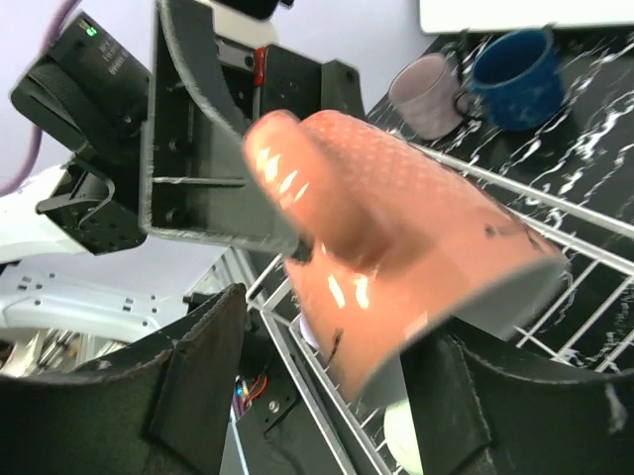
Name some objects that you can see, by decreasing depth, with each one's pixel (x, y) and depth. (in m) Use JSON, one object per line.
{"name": "pink mug", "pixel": [423, 94], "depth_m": 0.511}
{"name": "blue mug", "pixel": [517, 83], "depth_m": 0.422}
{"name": "metal wire dish rack", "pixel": [580, 329], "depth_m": 0.334}

